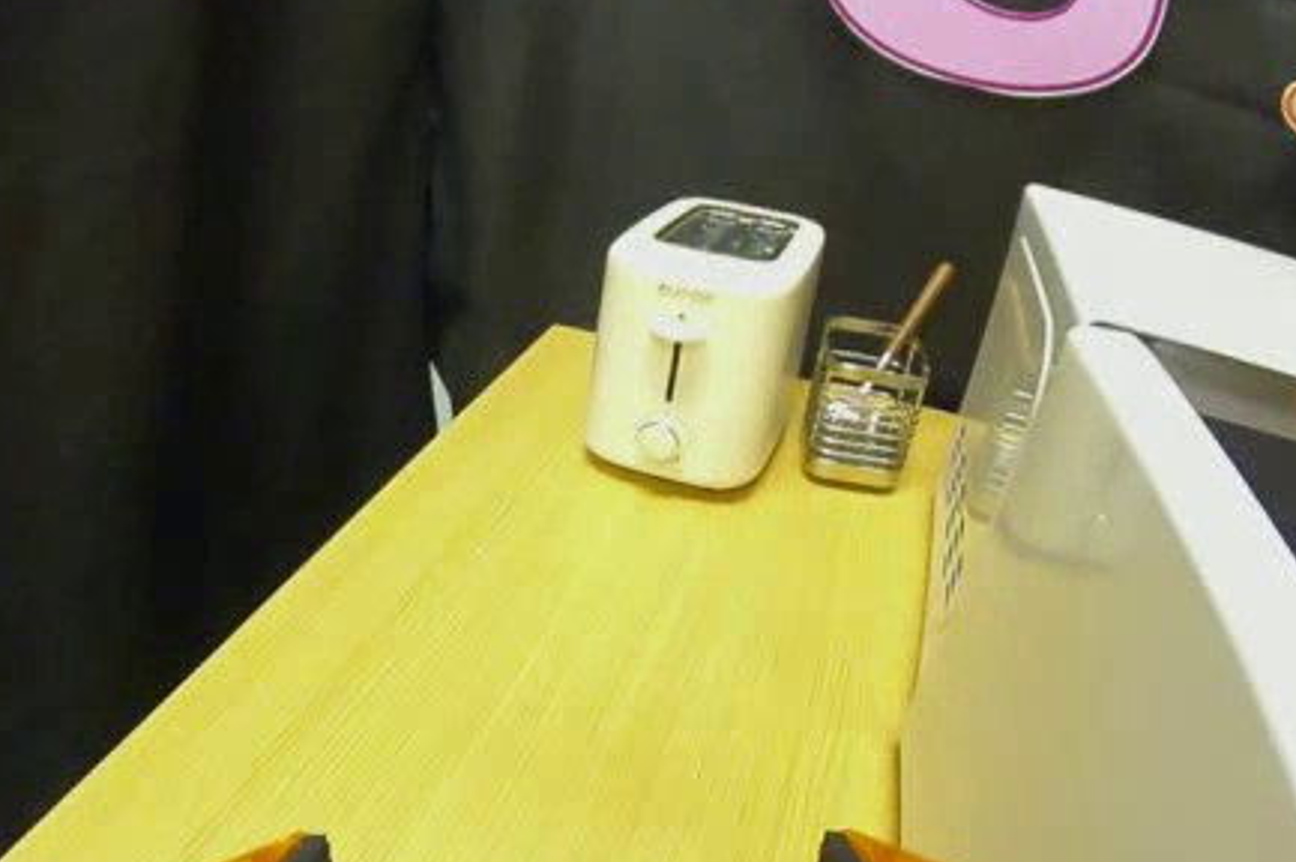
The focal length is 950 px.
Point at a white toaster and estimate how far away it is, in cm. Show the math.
Pixel: (713, 264)
Endpoints: (597, 324), (798, 359)
Size in the image = sqrt((798 - 597)^2 + (359 - 324)^2) = 204 px
Real size ≈ 13.4 cm
Depth = focal length * real size / size in the image = 950 * 13.4 / 204 = 62.4 cm
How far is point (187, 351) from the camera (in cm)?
63.3
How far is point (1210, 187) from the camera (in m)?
0.627
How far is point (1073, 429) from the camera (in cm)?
31.0
